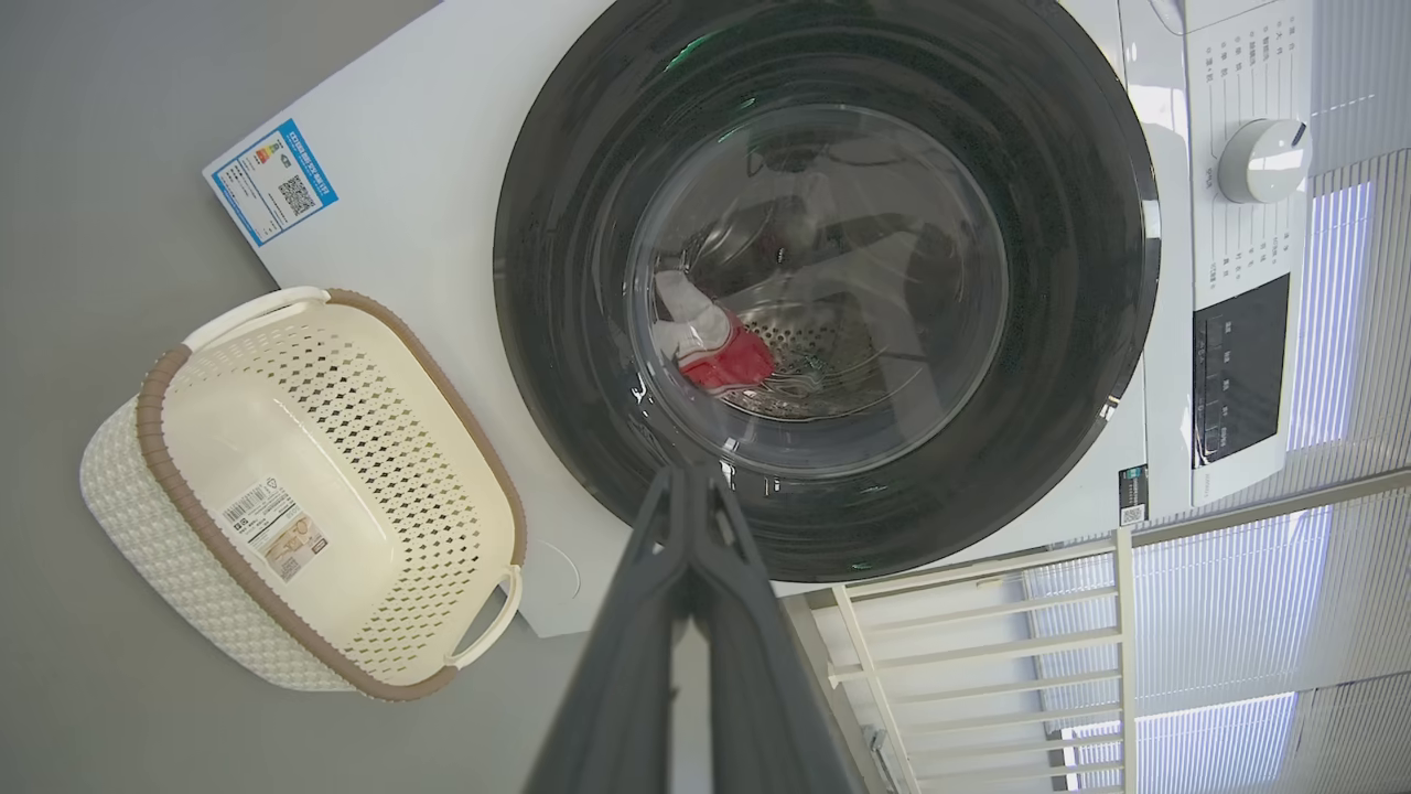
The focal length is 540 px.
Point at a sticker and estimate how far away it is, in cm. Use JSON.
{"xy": [277, 191], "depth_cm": 41.7}
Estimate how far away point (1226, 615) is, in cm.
126.4
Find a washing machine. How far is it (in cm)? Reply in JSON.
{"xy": [854, 251], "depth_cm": 41.8}
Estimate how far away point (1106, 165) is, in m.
0.302
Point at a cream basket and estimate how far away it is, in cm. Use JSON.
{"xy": [301, 497], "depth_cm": 45.5}
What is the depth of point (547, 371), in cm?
41.5
